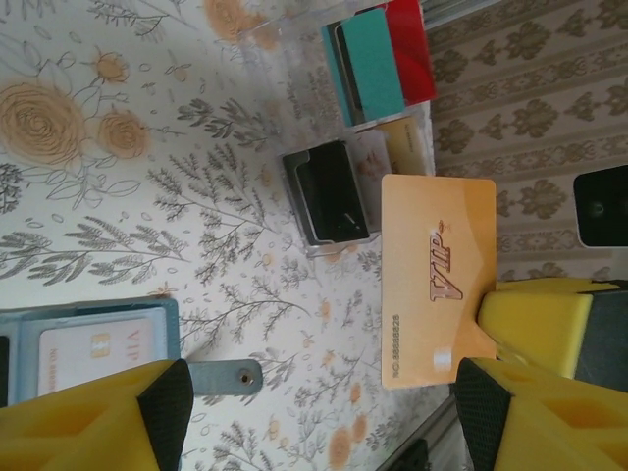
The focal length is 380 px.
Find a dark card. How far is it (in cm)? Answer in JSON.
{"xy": [329, 191], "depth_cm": 33.1}
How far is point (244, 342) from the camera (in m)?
0.28
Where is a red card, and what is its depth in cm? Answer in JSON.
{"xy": [412, 44], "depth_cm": 32.7}
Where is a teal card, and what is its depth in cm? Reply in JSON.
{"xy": [378, 59], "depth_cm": 32.0}
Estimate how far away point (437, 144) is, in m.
0.75
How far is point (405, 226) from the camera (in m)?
0.15
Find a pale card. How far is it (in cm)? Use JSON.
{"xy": [93, 354], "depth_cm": 18.7}
